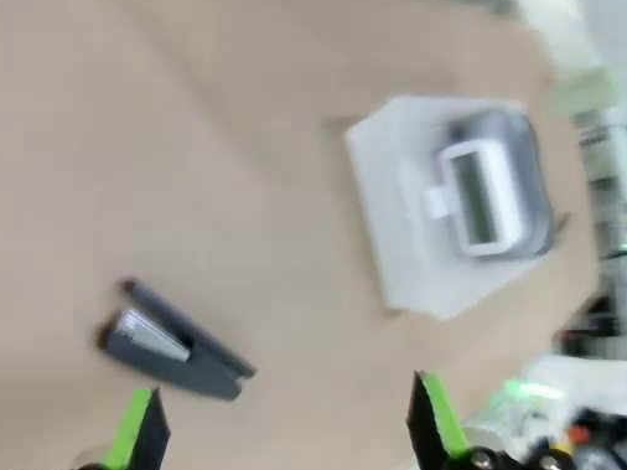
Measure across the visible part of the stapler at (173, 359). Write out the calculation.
True size ≈ 4.8 cm
Opposite edges: (163, 380), (192, 321)
Apparent size = √((192 − 163)² + (380 − 321)²) = 66 px
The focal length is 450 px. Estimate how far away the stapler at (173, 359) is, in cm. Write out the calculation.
Depth = focal length × true size / apparent size = 450 × 4.8 / 66 = 32.7 cm
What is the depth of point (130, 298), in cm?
33.0
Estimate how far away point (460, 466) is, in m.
0.090
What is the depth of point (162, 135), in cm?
34.9
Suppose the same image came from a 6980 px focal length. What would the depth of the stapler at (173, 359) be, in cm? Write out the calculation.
Depth = focal length × true size / apparent size = 6980 × 4.8 / 66 = 507.6 cm
